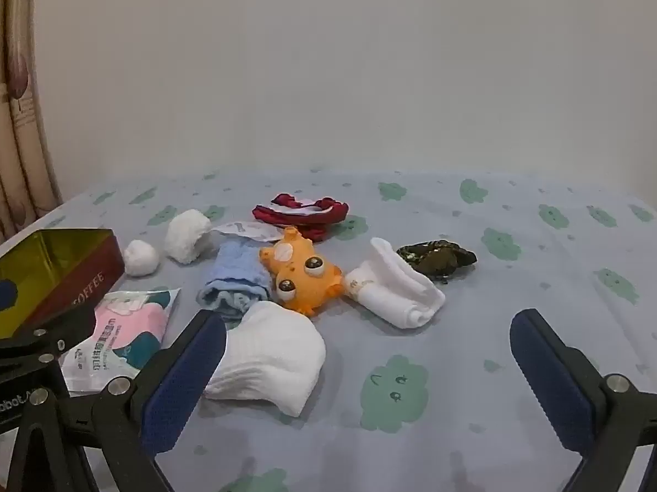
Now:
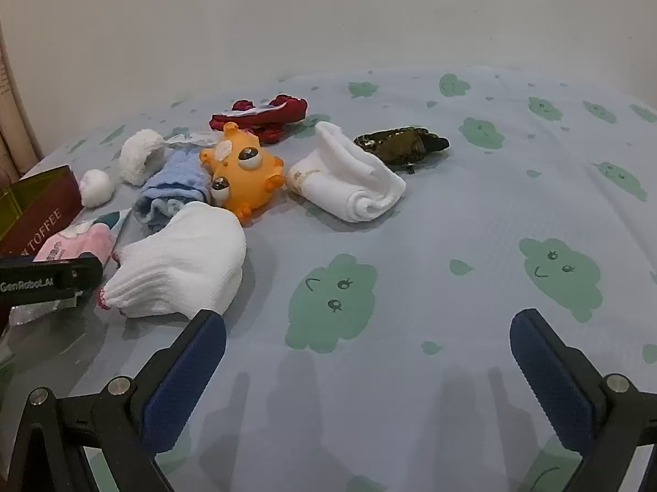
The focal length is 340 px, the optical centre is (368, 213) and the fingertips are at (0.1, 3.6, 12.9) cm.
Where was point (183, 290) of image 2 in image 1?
[277, 384]
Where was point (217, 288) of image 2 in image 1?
[309, 386]
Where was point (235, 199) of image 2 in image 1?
[299, 301]
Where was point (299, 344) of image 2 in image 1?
[371, 427]
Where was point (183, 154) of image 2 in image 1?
[237, 245]
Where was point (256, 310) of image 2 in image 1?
[330, 398]
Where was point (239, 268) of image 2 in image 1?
[320, 367]
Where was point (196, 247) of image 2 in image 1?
[286, 348]
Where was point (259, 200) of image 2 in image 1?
[319, 303]
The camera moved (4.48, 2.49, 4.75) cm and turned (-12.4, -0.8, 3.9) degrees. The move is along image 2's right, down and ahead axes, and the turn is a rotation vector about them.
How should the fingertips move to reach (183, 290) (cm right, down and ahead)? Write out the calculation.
Same point in image 1: (277, 384)
Lens distortion: too large to triangulate
Depth: about 14.3 cm
Right of the camera: about -8.9 cm
Down from the camera: about 3.7 cm
Offset = (right, down, depth) - fingertips = (-8.9, 3.7, 14.3) - (0.1, 3.6, 12.9) = (-9.0, 0.1, 1.4) cm
Would the fingertips close on that exact spot? no
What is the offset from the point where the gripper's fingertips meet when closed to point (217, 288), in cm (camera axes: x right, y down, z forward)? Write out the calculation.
Same point in image 1: (309, 386)
Lens distortion: significant, but it mostly cancels in the depth
With the camera's turn undone = (309, 386) rotated by (12.4, 0.8, -3.9) degrees = (327, 304)
Shift in x = 327 - 217 = 110 px
Pixels from centre = 327 - 368 = -41 px
Depth = (focal length * move right - pixels from centre * move ahead) / shift = (340 * 4.48 - (-41) * 4.75) / 110 = (1523.2 - (-194.75)) / 110 = 1717.95 / 110 = 15.6 cm
Right of the camera: about -7.6 cm
Down from the camera: about 3.8 cm
Offset = (right, down, depth) - fingertips = (-7.6, 3.8, 15.6) - (0.1, 3.6, 12.9) = (-7.7, 0.2, 2.7) cm
Would the fingertips close on that exact spot? no
